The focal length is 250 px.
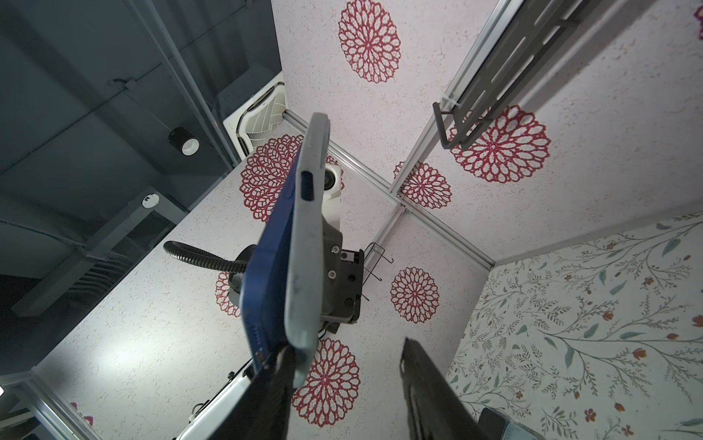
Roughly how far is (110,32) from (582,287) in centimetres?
323.2

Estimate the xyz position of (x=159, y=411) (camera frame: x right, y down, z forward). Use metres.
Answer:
(-0.507, 0.492, 0.653)

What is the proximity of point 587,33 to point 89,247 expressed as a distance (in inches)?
128.40

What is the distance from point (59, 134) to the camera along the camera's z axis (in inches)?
80.70

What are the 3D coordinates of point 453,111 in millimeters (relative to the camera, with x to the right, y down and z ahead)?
(221, -204, 524)

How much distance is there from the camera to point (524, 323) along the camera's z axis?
554 millimetres

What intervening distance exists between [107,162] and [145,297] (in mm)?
2558

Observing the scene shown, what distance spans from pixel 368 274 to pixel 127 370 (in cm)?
72.3

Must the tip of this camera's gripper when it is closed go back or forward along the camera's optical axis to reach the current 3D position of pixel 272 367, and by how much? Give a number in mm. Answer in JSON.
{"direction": "back", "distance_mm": 17}

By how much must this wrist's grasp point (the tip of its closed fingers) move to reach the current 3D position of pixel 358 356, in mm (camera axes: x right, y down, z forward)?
(28, 359, 656)

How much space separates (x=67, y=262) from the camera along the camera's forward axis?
82.86 inches

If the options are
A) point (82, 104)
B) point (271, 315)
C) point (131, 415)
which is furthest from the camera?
point (82, 104)

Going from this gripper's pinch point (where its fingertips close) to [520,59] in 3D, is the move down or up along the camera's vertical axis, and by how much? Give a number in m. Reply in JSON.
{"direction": "up", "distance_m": 0.252}

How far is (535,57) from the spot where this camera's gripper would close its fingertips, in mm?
424

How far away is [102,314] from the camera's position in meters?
0.71

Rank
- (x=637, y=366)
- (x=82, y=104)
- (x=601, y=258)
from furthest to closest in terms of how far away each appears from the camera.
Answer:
(x=82, y=104) > (x=601, y=258) > (x=637, y=366)

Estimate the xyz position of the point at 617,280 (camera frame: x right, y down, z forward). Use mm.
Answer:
(463, 108, 423)

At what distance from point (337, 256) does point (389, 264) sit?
0.67 m

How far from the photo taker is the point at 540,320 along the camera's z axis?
519mm

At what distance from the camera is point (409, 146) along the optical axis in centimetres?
72.7

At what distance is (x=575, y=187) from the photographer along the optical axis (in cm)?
51.8

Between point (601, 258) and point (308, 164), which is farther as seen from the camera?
point (601, 258)

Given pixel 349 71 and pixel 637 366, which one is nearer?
pixel 637 366

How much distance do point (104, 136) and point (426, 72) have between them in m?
3.06

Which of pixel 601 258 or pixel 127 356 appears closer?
pixel 601 258

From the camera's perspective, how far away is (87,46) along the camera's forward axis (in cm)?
193.9

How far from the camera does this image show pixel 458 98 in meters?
0.50
